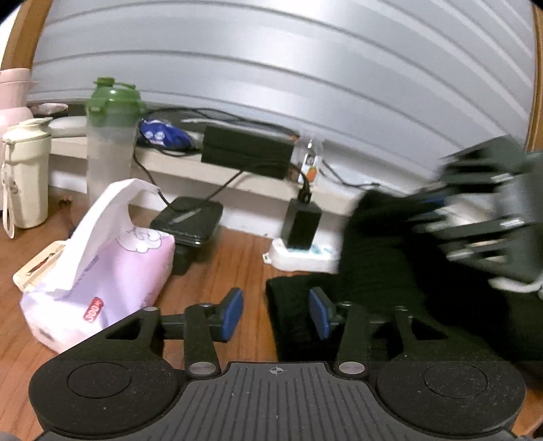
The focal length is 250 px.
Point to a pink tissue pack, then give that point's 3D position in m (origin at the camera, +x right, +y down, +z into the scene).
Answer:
(112,271), at (-0.129, 0.030, 0.167)

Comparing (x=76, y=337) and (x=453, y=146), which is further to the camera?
(x=453, y=146)

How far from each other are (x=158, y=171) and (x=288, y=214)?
0.209 m

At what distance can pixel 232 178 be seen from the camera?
34.6cm

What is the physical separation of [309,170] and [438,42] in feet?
1.424

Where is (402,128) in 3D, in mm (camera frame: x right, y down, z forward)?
(245, -206, 433)

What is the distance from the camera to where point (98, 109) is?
0.228 m

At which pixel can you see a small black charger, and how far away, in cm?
(301,225), 35.2 cm

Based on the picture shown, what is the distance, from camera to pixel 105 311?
0.464 ft

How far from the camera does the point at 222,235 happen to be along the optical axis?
40.6cm

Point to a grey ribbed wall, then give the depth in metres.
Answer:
(305, 68), 0.387 metres

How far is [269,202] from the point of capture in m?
0.421

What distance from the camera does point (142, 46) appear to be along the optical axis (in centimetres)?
34.5

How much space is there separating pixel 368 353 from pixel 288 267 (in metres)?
0.298

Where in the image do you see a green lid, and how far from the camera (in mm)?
(115, 100), 236 mm

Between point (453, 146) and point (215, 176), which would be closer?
point (215, 176)

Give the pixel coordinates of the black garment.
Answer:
(373, 271)

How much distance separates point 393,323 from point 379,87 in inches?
18.40

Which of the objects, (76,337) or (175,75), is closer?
(76,337)

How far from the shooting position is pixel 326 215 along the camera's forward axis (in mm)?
434

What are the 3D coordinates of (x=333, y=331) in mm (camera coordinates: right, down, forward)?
(23, 41, 100)

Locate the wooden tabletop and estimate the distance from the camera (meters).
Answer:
[237, 257], 0.361 meters

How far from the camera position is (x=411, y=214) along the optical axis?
185mm
